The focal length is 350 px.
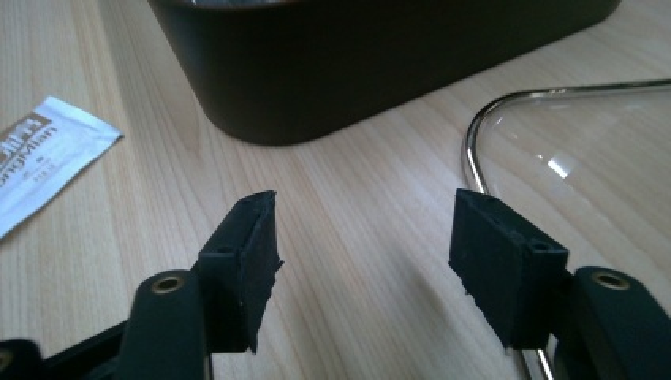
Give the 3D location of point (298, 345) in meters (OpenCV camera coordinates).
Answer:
(-0.012, 0.050, 0.109)

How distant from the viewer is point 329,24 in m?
0.110

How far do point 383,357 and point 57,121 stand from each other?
17.6cm

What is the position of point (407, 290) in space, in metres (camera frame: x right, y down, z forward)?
(0.025, 0.034, 0.117)

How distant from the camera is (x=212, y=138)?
0.156m

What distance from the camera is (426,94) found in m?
0.165

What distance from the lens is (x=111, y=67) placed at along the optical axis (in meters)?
0.187

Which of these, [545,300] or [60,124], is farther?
[60,124]

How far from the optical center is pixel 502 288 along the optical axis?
2.82 inches

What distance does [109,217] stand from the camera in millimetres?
137

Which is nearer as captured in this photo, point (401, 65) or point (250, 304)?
point (250, 304)

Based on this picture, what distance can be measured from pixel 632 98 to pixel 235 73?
0.577 ft

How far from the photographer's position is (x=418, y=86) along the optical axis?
15.6cm

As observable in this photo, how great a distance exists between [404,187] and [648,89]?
5.10 inches

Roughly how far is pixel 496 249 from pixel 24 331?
149mm

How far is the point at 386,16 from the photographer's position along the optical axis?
118 millimetres

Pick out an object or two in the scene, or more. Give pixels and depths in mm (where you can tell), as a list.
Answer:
- sachet [38, 163]: 147 mm
- glass lid [572, 151]
- tray wall [356, 65]: 129 mm

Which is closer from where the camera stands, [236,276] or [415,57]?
[236,276]
